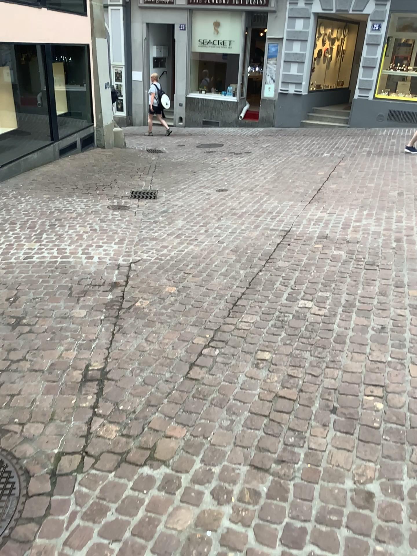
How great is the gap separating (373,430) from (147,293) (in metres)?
2.01

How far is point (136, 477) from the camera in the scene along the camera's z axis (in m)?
1.91

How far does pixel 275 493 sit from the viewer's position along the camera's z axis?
70.5 inches

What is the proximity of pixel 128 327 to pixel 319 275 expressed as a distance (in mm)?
1620

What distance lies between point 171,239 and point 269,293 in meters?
1.58

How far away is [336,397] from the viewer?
7.59 feet

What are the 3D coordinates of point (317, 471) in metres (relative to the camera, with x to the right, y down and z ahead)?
(0.45, 0.81, 1.89)

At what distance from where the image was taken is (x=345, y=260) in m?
4.03

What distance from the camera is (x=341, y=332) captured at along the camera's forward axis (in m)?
2.90

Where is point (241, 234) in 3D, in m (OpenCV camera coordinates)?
(0.35, -0.39, 4.78)

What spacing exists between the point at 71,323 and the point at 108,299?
420 millimetres

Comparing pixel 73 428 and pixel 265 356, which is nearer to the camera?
pixel 73 428

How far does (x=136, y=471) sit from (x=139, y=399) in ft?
1.58

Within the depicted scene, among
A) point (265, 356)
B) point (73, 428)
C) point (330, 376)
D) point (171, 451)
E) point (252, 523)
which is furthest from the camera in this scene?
point (265, 356)

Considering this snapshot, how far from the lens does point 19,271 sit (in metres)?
3.94

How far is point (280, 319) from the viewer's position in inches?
122

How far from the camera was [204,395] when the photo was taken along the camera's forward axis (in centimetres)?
239

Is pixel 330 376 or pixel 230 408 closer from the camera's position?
pixel 230 408

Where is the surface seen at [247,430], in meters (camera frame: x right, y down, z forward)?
(0.18, 0.73, 2.13)

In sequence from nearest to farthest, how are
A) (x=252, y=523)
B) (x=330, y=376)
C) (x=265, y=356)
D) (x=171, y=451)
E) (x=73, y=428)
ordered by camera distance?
(x=252, y=523) → (x=171, y=451) → (x=73, y=428) → (x=330, y=376) → (x=265, y=356)

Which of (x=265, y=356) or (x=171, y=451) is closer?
(x=171, y=451)

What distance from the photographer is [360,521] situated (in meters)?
1.68

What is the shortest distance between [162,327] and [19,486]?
139 cm
